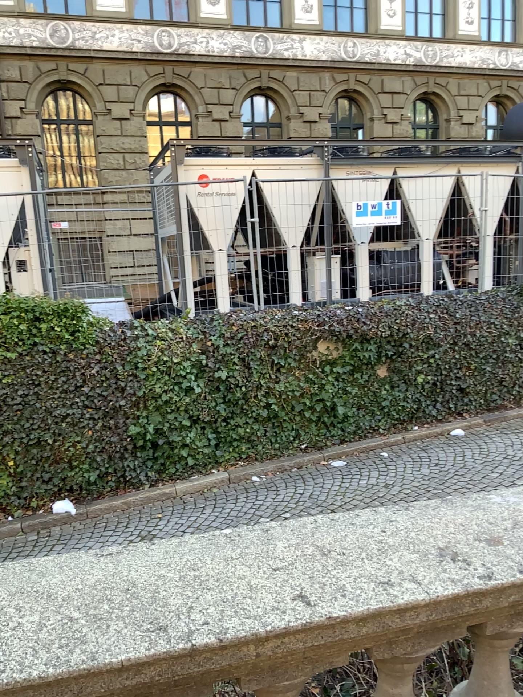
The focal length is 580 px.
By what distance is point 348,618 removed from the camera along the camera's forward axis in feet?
3.12

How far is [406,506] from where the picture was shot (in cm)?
127

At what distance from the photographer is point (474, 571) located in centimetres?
102

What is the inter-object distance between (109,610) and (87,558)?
169 millimetres

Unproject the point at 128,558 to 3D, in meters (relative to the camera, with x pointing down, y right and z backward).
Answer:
(0.40, -0.24, -1.05)

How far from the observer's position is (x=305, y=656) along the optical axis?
3.30 feet

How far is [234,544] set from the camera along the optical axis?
110 cm

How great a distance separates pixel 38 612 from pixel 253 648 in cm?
34

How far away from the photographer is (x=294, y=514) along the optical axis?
125cm

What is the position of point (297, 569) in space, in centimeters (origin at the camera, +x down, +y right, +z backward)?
(40, 6, -102)

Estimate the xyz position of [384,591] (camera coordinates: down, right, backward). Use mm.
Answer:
(421, 208, -971)

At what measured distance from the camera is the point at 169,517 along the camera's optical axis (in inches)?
49.6

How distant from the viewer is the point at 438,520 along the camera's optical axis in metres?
1.20

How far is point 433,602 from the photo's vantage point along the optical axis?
99 centimetres
